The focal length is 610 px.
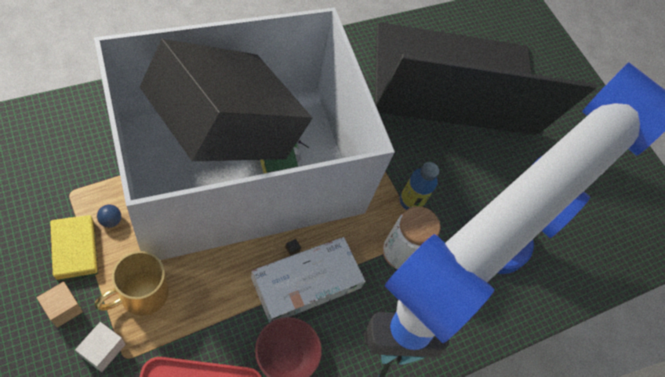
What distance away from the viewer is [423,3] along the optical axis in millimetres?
2483

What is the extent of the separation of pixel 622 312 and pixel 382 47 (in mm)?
1276

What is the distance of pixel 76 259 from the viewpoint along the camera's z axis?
97.4 cm

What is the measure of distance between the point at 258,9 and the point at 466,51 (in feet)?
3.934

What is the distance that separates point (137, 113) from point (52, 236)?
0.279 meters

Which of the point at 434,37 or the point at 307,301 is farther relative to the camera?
the point at 434,37

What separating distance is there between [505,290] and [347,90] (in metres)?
0.460

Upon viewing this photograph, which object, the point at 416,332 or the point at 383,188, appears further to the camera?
the point at 383,188

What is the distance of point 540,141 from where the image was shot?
4.184 ft

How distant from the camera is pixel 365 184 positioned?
1.013m

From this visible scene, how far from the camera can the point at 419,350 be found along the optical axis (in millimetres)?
832

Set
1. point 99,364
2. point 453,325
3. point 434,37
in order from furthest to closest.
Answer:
point 434,37 → point 99,364 → point 453,325

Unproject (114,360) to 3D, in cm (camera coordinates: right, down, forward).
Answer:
(-33.8, 26.5, 93.7)

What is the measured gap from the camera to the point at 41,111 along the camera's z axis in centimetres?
111.7

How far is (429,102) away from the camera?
117.8 cm

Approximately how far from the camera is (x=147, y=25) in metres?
2.201

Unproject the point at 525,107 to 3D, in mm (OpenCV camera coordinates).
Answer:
(369, -156, 1162)
